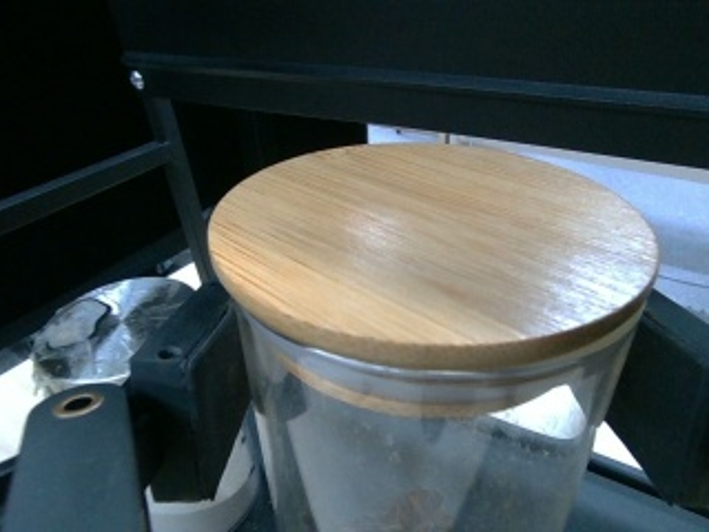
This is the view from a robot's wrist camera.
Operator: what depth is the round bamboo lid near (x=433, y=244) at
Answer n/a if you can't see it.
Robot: Around 7.0 cm
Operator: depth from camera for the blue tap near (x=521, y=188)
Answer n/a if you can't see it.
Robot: n/a
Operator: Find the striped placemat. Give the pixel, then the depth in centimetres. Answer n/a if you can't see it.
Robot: n/a
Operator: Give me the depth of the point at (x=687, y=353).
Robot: Around 6.8 cm
